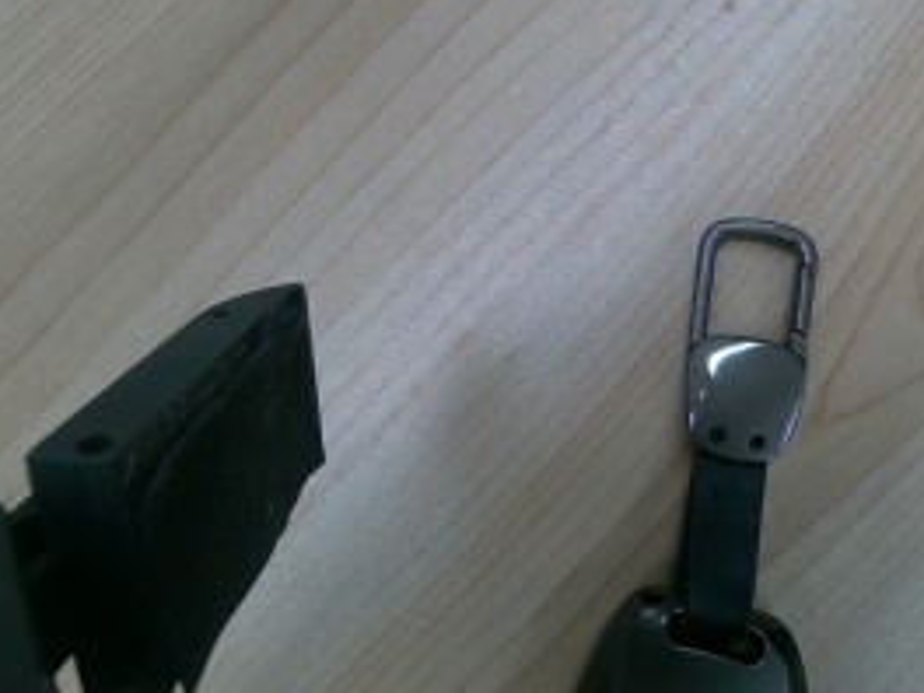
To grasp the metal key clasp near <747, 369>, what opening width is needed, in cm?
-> 2.0 centimetres.
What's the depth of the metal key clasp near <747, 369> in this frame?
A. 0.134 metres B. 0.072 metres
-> A
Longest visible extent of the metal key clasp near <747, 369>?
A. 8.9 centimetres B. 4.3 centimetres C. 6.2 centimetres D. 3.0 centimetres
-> B
